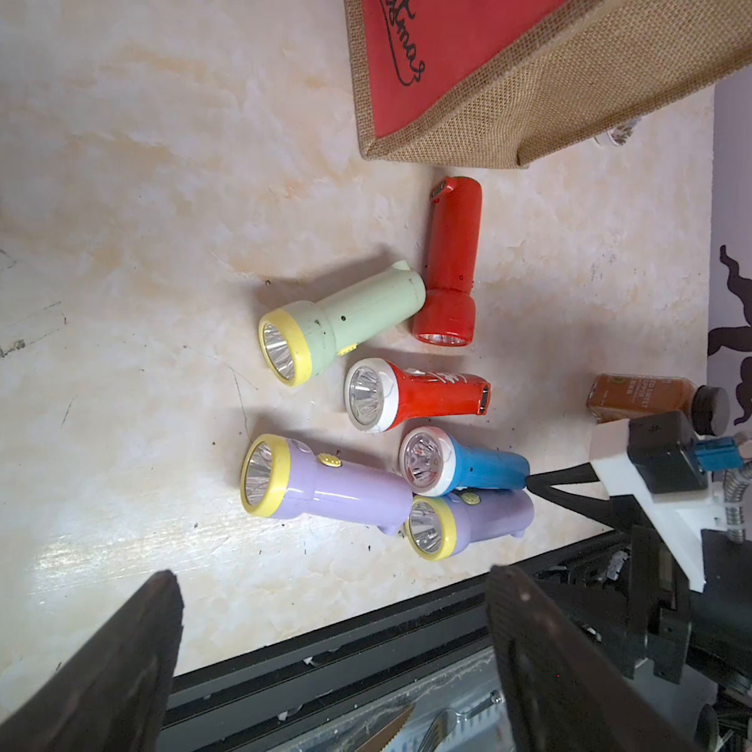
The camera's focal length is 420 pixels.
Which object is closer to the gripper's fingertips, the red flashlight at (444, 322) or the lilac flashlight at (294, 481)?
The lilac flashlight.
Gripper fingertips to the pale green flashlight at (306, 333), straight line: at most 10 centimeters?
No.
